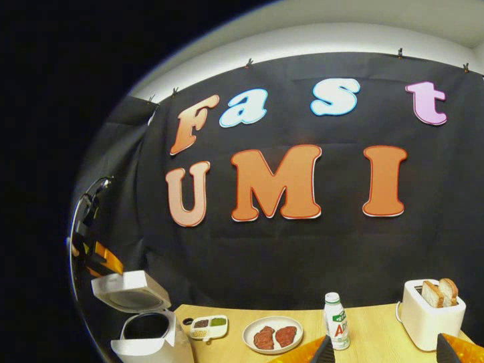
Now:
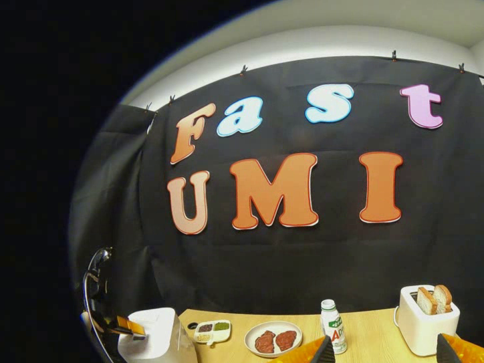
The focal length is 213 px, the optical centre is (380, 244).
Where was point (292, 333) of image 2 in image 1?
[292, 329]
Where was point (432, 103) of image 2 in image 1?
[437, 101]
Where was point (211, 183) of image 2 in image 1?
[211, 174]
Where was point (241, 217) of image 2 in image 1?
[241, 209]
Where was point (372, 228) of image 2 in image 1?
[374, 222]
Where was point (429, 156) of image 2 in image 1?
[433, 152]
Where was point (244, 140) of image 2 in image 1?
[247, 131]
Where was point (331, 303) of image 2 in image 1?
[335, 296]
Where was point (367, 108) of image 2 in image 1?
[372, 103]
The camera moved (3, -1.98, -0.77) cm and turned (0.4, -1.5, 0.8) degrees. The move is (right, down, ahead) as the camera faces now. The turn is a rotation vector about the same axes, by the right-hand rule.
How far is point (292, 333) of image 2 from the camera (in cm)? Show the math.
Match in image 1: (292, 329)
Lens distortion: too large to triangulate
Depth by eye ≈ 60.4 cm
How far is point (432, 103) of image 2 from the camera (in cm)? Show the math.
Match in image 1: (437, 101)
Lens distortion: too large to triangulate
Depth by eye ≈ 69.9 cm
